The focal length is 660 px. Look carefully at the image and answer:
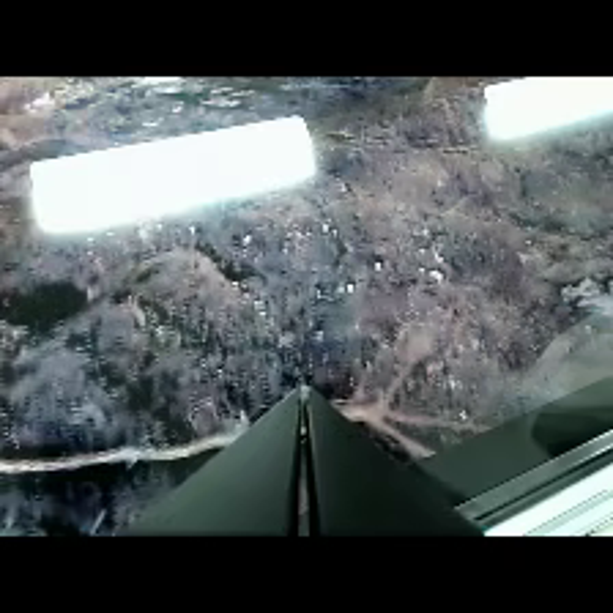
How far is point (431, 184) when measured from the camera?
1.576 ft

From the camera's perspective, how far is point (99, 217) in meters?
0.397

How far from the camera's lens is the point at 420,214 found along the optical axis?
18.56 inches

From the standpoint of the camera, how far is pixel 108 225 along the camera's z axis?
0.397 m

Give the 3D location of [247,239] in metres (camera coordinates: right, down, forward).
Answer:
(-0.025, -0.051, 0.424)

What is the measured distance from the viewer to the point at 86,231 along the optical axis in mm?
392

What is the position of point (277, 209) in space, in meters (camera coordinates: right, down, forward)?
(-0.006, -0.072, 0.436)

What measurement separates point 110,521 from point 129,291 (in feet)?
0.436

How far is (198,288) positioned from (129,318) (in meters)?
0.046

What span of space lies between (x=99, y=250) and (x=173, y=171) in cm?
7.1

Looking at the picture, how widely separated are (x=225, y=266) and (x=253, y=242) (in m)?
0.026

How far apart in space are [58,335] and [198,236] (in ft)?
0.340

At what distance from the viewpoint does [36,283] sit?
378 mm

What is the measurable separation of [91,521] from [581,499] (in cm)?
36.6

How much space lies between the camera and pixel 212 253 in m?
0.414

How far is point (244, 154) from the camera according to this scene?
43.7 cm

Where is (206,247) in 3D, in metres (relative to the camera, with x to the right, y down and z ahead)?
(-0.050, -0.044, 0.414)

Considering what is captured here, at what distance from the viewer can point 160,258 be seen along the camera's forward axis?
1.322ft
